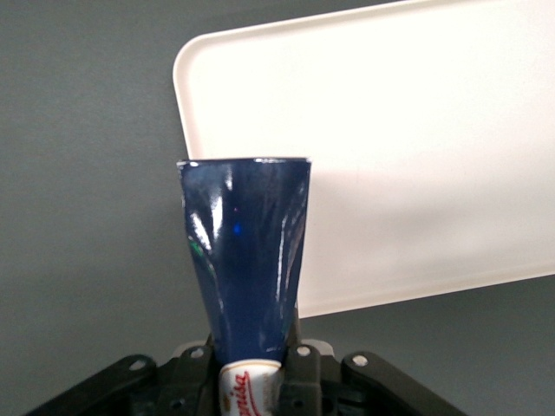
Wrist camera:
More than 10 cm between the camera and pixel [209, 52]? Yes.
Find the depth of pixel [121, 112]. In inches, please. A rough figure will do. 10 in.
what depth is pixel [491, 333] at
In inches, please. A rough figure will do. 12 in.
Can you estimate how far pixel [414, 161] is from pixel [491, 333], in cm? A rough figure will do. 18 cm.
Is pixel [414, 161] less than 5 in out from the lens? No.
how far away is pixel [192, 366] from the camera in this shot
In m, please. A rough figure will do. 0.11 m.
